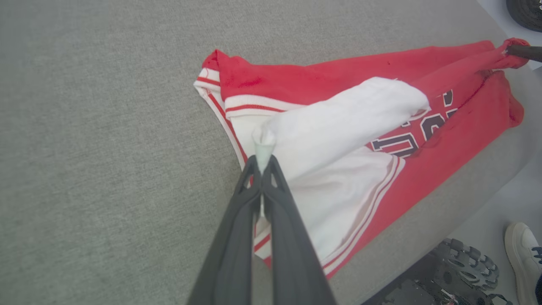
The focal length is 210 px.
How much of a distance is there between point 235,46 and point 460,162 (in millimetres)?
295

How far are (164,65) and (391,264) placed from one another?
0.961 ft

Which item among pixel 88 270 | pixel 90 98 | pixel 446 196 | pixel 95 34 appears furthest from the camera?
pixel 446 196

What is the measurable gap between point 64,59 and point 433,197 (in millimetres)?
397

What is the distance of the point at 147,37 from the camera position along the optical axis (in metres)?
0.195

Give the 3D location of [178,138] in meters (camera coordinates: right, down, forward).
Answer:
(-0.076, -0.007, 0.171)

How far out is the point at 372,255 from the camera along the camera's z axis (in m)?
0.198

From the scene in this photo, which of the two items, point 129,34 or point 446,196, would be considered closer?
point 129,34

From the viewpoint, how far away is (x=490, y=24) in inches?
15.37

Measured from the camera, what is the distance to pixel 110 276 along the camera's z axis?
0.137 metres

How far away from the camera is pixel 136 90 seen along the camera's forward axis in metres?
0.175

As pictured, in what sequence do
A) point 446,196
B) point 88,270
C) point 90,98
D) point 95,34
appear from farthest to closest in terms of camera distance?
1. point 446,196
2. point 95,34
3. point 90,98
4. point 88,270

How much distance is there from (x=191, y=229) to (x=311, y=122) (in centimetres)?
12.5

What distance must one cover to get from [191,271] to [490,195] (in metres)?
0.375

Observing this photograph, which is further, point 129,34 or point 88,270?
point 129,34

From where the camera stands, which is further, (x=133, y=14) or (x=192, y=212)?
(x=133, y=14)

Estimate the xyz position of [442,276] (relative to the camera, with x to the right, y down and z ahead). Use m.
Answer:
(0.368, 0.279, 0.420)

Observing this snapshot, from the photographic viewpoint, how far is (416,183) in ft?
0.709

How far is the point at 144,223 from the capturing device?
15.0 cm

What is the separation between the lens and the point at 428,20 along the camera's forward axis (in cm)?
31.6

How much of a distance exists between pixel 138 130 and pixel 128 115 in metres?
0.017

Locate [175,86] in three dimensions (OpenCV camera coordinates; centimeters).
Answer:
(-8.5, -5.3, 18.4)

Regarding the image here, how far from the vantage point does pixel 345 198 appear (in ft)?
0.599
